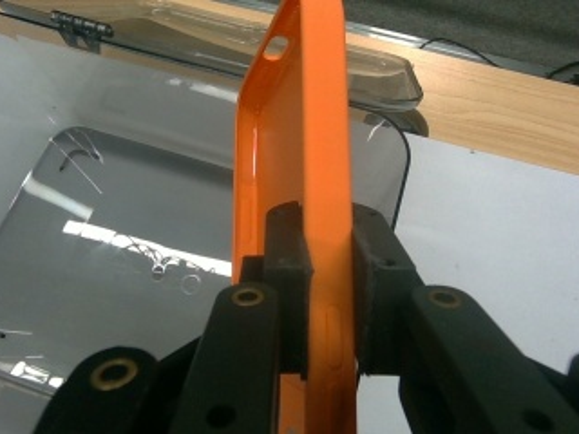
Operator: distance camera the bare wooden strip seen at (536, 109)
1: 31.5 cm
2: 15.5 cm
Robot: 1
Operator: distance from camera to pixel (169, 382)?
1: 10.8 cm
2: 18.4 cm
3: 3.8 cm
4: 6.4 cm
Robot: 4
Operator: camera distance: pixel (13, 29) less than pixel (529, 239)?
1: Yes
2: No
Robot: 1
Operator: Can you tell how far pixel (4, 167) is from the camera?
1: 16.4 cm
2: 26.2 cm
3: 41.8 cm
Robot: 2
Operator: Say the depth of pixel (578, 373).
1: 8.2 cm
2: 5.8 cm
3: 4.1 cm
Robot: 2
